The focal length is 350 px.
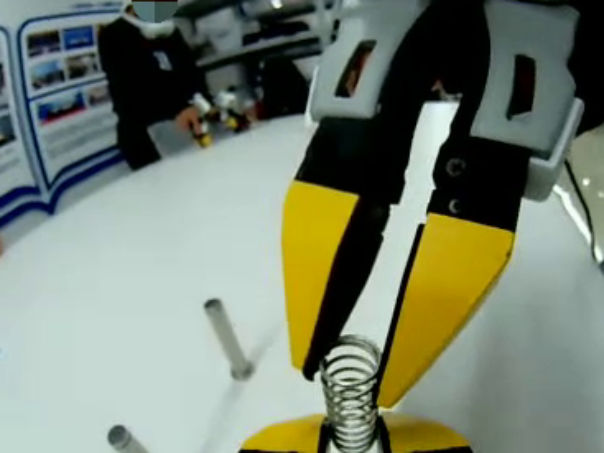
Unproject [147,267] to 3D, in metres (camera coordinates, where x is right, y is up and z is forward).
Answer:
(-0.190, -0.047, 0.396)

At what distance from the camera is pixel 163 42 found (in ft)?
4.27

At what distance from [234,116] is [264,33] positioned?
1.20 metres

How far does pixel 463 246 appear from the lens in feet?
0.22

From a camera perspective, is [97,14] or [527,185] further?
[97,14]

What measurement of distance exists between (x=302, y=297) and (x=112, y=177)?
8.456 feet

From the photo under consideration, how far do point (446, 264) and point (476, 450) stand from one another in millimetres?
128

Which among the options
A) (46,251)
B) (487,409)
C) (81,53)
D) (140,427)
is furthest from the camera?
(81,53)

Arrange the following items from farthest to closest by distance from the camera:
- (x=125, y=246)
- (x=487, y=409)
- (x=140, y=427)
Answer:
(x=125, y=246), (x=140, y=427), (x=487, y=409)

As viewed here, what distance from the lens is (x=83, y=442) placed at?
0.554ft

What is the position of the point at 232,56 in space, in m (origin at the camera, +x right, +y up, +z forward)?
(-0.520, 1.213, 2.270)

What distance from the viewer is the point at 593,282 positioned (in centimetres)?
20.8

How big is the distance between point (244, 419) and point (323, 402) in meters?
0.05

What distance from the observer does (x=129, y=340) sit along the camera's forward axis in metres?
0.27

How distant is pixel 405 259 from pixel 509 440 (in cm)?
19.3

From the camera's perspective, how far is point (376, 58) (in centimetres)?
9.7

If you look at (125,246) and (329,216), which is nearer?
(329,216)

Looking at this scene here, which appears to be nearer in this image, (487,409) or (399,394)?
(399,394)

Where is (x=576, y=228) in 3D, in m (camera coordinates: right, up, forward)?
(0.288, 0.004, 0.286)

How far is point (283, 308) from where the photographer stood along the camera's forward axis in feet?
0.90

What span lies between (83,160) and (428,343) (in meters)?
2.48

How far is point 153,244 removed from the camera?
0.46m

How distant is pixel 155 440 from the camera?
0.17m
